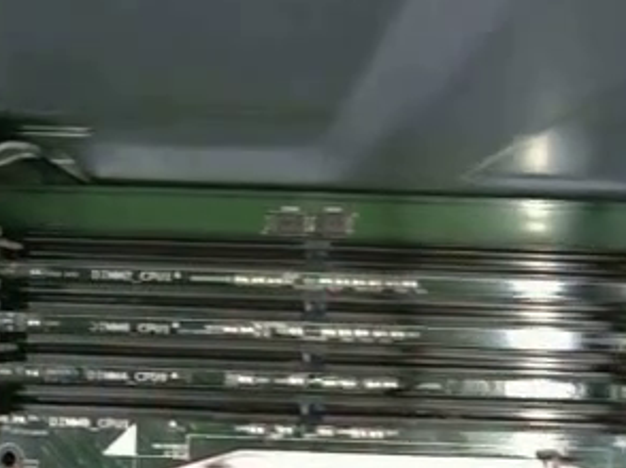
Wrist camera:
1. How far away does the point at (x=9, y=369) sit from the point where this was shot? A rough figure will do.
16 centimetres
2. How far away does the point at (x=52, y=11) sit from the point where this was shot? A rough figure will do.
9 centimetres
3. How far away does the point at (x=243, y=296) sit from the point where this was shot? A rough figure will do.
17 centimetres
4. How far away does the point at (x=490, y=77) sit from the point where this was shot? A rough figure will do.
11 centimetres
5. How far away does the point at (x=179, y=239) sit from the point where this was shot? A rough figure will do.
17 centimetres
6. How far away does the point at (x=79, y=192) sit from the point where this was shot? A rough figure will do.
17 centimetres
